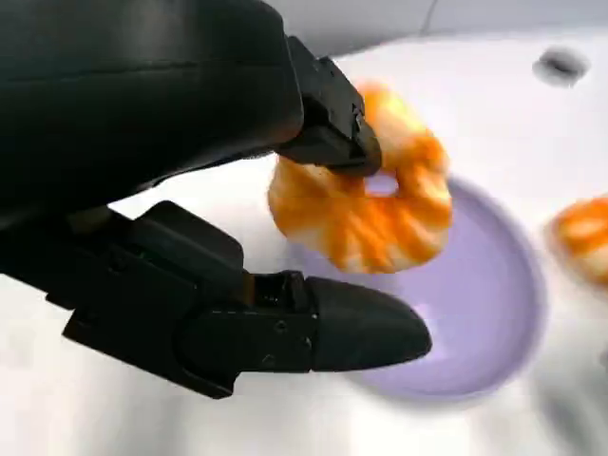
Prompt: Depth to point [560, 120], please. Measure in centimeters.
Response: About 41 cm.

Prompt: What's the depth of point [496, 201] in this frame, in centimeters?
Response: Estimated at 33 cm.

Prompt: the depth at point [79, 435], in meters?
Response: The camera is 0.24 m from point [79, 435].

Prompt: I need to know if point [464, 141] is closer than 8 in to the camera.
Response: no

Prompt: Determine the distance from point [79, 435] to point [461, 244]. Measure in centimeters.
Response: I'd say 31 cm.

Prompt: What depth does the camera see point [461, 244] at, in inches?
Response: 12 in.

